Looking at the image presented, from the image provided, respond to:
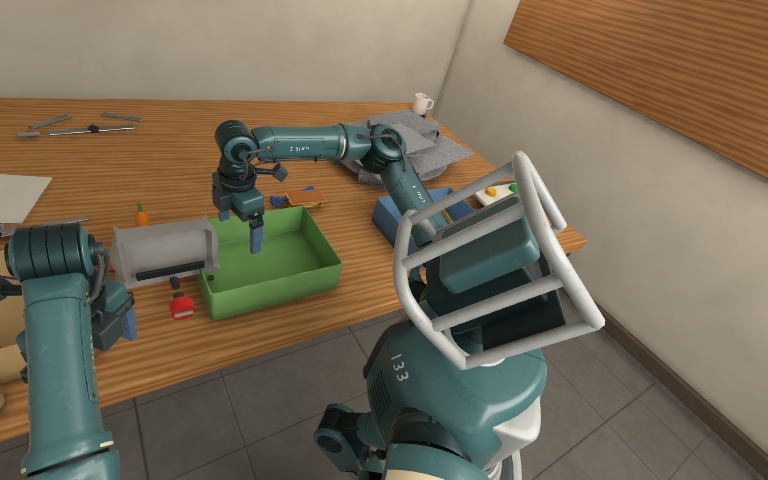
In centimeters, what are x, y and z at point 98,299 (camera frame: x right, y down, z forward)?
(-32.4, 6.8, 45.3)

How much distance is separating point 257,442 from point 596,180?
6.908 ft

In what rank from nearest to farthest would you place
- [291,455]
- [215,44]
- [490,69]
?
1. [291,455]
2. [215,44]
3. [490,69]

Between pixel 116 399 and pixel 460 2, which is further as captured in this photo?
pixel 460 2

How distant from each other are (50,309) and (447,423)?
0.451 meters

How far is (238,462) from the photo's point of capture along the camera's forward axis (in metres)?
1.388

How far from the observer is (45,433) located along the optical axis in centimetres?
33.6

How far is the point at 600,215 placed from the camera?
7.343ft

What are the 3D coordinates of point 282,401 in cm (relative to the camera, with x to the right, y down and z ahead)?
(-40.4, 64.3, 158.8)

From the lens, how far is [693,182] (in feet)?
6.077

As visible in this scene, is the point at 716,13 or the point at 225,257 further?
the point at 716,13

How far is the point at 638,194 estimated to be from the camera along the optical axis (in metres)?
2.056

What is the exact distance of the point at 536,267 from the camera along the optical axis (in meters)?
0.508

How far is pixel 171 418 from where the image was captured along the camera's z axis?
144.4 centimetres

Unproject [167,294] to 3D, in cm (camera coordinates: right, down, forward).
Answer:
(-53.6, 13.5, 98.7)

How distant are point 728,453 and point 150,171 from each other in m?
2.803

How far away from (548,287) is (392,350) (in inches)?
11.12

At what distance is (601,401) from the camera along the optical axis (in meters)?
1.972

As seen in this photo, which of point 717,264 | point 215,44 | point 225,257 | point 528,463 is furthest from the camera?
point 215,44

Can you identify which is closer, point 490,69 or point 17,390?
point 17,390

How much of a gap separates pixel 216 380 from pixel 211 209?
741 mm

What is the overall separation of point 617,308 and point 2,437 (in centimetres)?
252.2

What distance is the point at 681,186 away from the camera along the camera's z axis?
74.58 inches
